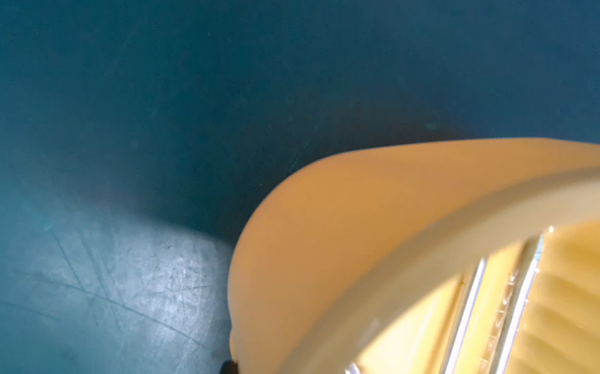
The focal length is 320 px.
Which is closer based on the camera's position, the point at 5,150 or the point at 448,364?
the point at 5,150

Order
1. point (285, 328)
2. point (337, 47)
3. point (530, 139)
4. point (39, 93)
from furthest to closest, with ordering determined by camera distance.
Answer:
point (530, 139)
point (337, 47)
point (39, 93)
point (285, 328)

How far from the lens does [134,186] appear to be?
105 millimetres

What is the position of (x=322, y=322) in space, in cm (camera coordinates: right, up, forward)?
(0.3, -2.0, 5.5)

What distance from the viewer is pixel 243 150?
11.3cm

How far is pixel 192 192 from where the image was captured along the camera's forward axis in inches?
4.43

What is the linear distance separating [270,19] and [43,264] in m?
0.113

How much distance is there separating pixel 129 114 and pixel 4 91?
1.44 inches

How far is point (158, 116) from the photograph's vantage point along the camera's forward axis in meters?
0.100

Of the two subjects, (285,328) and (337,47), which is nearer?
(285,328)

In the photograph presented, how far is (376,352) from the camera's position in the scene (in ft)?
0.519

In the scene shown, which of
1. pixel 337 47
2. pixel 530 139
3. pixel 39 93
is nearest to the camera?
pixel 39 93

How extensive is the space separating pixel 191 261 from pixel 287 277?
0.207ft

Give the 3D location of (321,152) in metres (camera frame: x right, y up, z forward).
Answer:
(0.007, 0.012, 0.123)

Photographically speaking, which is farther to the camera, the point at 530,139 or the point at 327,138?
the point at 530,139

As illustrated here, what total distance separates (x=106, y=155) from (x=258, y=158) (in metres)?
0.052

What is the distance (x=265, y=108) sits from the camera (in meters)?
0.111

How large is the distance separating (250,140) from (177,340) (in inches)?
3.35

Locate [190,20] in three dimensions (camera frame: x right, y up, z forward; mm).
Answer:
(-35, 49, 93)

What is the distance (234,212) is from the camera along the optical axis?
0.395 ft

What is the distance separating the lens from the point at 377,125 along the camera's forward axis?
4.99 inches

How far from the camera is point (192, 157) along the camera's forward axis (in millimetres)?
108

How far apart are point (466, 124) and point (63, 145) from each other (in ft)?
0.489
